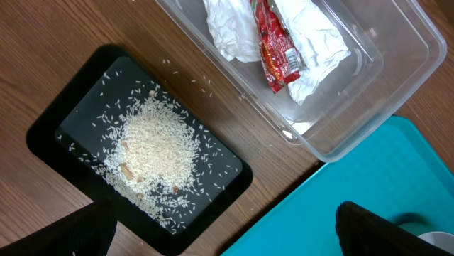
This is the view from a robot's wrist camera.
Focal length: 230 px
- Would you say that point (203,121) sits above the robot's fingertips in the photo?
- yes
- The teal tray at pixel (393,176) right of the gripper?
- yes
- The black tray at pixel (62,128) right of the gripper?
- no
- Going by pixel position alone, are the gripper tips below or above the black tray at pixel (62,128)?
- below
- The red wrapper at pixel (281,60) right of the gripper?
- yes
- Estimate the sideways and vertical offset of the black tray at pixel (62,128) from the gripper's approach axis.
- 24.7cm left, 7.7cm down
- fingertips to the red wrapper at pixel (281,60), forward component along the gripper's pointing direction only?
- about 25.6cm
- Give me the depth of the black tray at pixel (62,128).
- about 34.0cm
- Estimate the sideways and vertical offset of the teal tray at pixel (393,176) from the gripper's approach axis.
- 27.8cm right, 16.9cm down
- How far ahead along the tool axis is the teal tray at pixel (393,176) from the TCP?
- about 23.9cm
